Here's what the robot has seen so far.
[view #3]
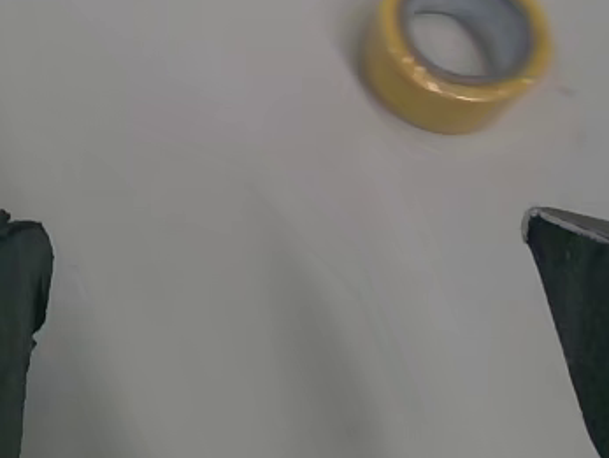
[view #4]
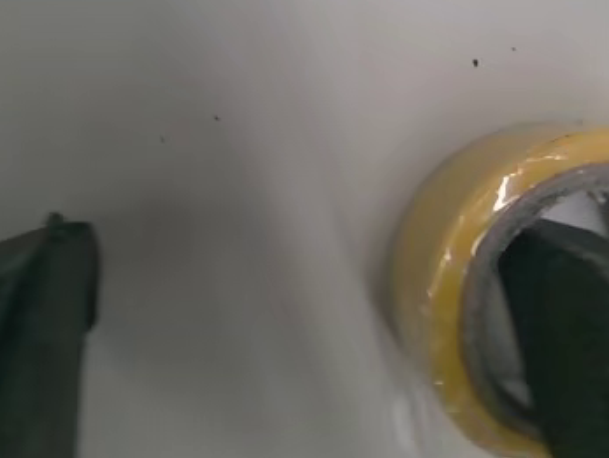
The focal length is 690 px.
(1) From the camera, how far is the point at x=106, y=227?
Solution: 95 millimeters
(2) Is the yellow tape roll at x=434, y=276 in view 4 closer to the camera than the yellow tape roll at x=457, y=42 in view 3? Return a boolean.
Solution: true
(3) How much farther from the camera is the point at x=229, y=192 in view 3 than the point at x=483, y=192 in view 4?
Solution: 78 millimeters
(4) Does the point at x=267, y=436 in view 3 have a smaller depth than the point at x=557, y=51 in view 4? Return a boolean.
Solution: false
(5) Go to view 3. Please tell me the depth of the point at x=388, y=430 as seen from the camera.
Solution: 154 millimeters
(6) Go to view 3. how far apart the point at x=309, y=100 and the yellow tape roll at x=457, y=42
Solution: 48 millimeters
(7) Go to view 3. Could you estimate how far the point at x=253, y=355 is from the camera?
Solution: 156 millimeters
